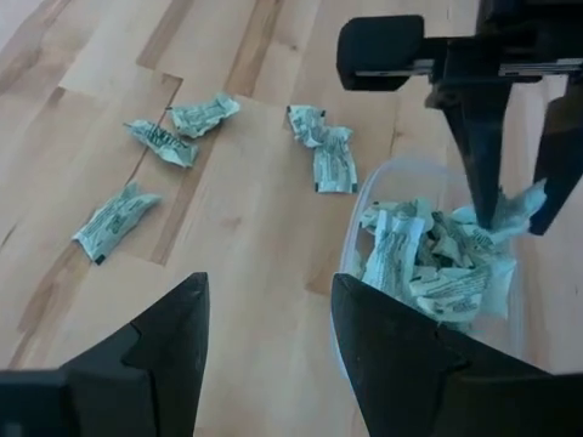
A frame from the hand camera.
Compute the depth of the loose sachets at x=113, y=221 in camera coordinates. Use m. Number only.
0.25
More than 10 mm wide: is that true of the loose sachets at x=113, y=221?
yes
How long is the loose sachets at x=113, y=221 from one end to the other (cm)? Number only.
5
